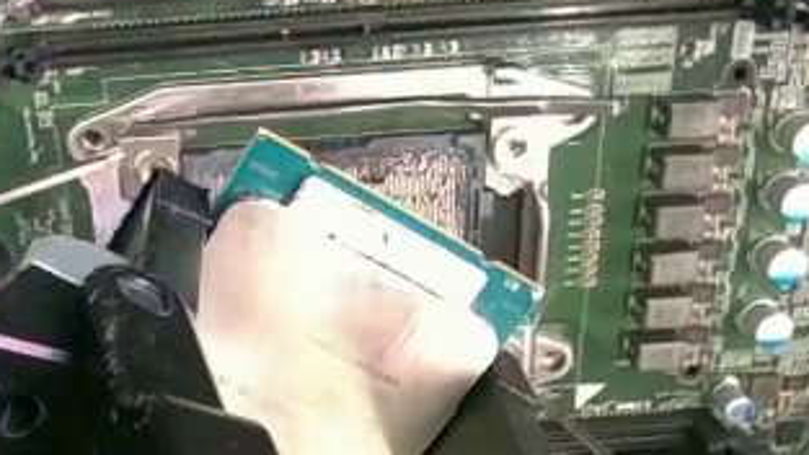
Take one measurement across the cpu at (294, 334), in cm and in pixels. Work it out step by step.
True span ≈ 4.1 cm
Edge pixels: (201, 281), (443, 420)
Span in the image = sqrt((443 - 201)^2 + (420 - 281)^2) = 279 px
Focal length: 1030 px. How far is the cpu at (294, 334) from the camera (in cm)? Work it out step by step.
Distance = focal length * true span / span in the image = 1030 * 4.1 / 279 = 15.1 cm
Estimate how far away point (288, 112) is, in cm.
19.8
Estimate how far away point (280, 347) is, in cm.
14.2
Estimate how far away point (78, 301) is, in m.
0.12
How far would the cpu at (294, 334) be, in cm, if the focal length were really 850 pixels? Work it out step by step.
Distance = focal length * true span / span in the image = 850 * 4.1 / 279 = 12.5 cm
